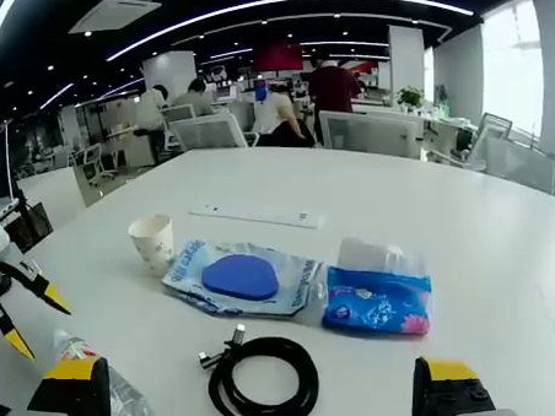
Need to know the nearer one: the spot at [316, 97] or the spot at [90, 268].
spot at [90, 268]
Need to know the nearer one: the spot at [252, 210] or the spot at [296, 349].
spot at [296, 349]
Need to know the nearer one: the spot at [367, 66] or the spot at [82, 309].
spot at [82, 309]
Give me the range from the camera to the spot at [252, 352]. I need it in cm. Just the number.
25.3
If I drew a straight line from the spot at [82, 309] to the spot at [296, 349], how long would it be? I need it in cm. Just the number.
34.9
